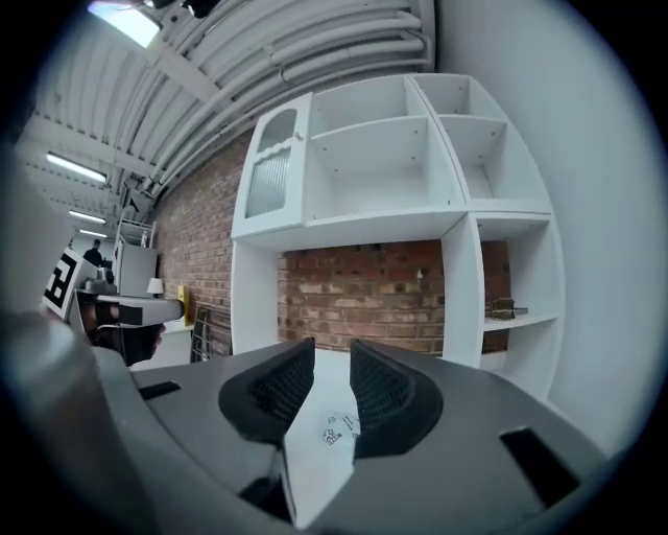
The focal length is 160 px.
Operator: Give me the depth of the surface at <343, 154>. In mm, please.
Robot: About 511 mm.
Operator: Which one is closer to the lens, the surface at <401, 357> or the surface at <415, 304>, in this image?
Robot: The surface at <401, 357>.
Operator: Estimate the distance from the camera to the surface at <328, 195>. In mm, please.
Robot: About 573 mm.
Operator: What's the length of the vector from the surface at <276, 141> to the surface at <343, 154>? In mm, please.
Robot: About 265 mm.
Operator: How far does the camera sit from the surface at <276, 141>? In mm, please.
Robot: About 491 mm.
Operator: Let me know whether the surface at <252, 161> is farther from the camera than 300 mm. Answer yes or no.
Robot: Yes.
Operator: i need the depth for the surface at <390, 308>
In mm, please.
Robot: About 592 mm.
